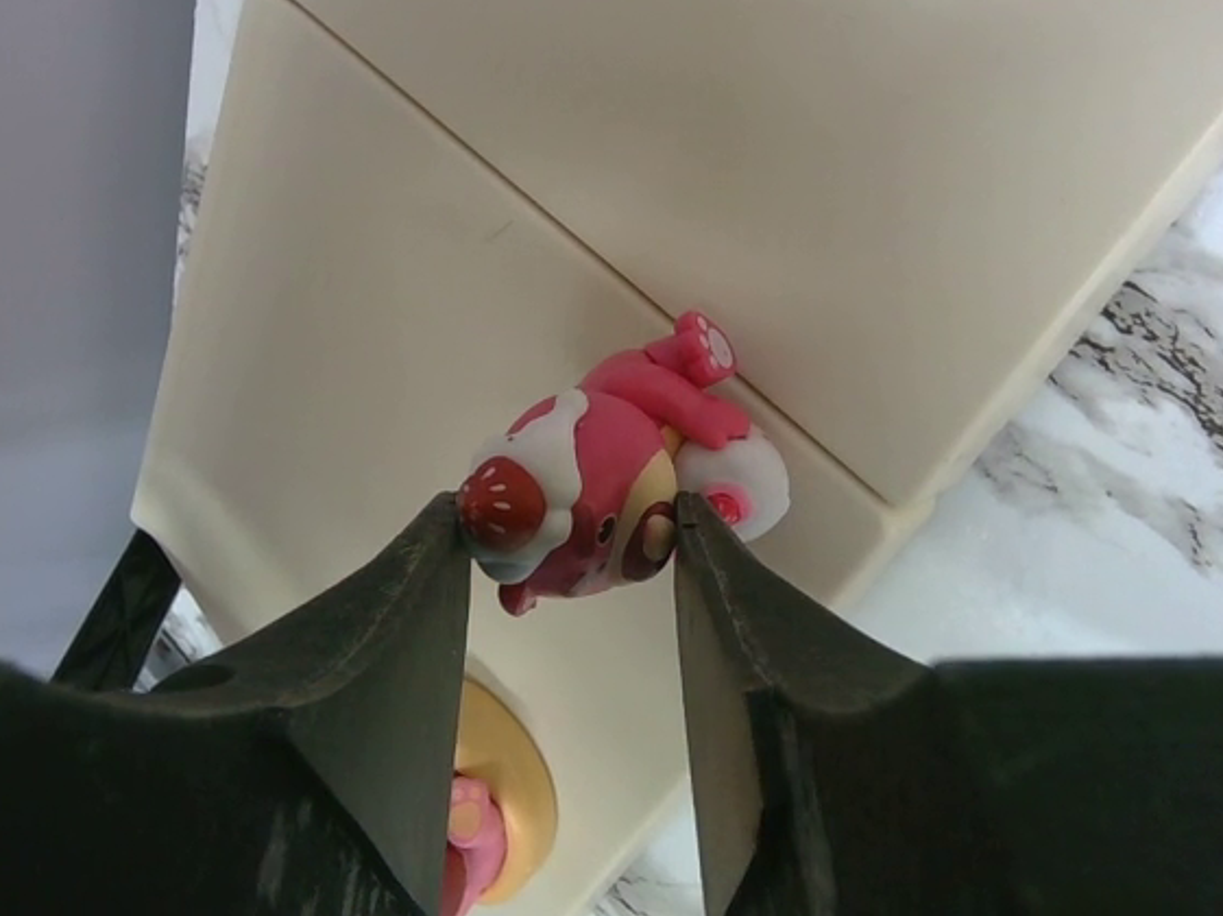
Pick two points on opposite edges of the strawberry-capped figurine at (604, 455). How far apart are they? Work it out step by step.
Physical span ≈ 3.3 cm
Endpoints: (574, 388), (656, 571)
Span in pixels = √((656 - 574)² + (571 - 388)²) = 201 px
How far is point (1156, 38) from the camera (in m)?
0.122
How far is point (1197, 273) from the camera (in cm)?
14.4
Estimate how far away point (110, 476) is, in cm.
42.5
